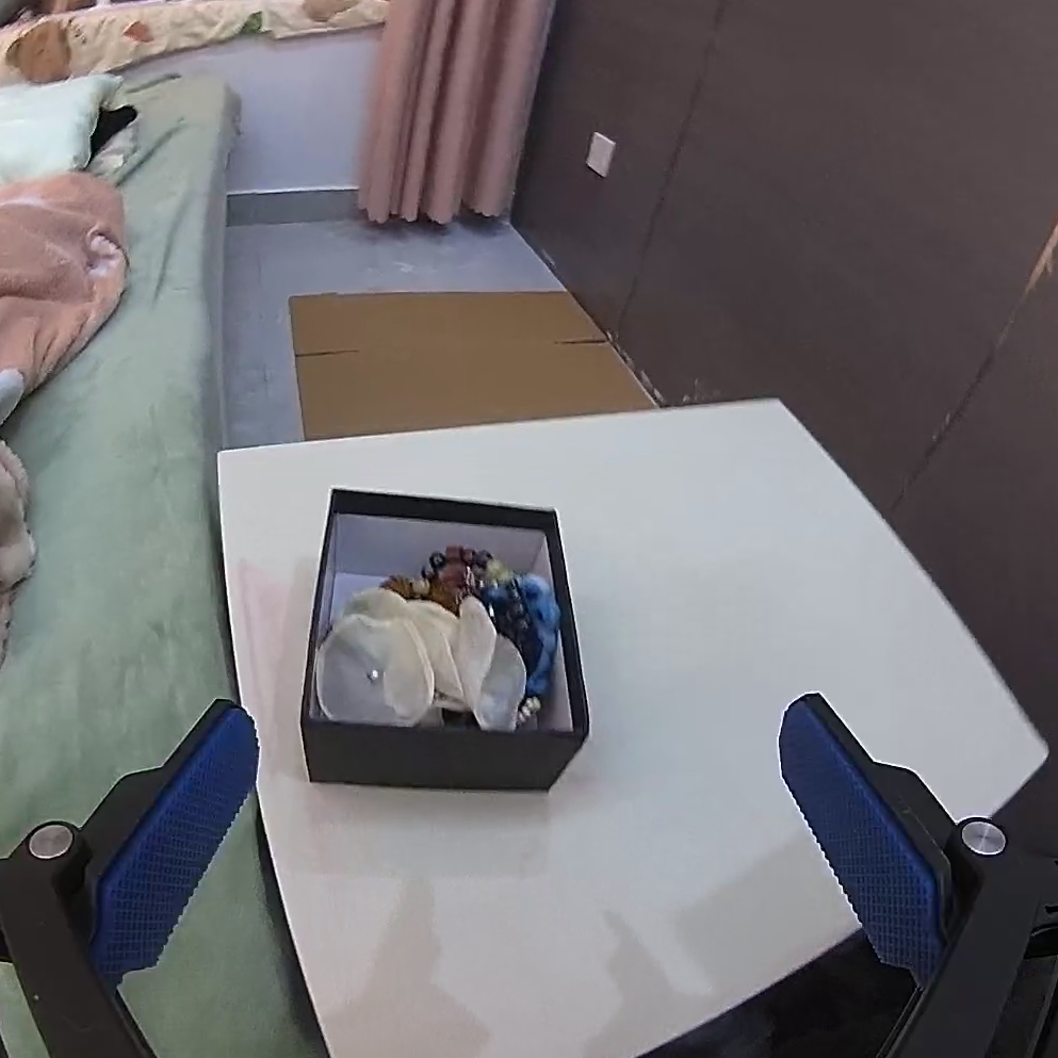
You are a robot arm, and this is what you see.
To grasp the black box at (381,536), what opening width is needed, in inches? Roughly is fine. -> Something like 4in.
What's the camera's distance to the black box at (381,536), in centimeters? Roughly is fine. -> 30cm.
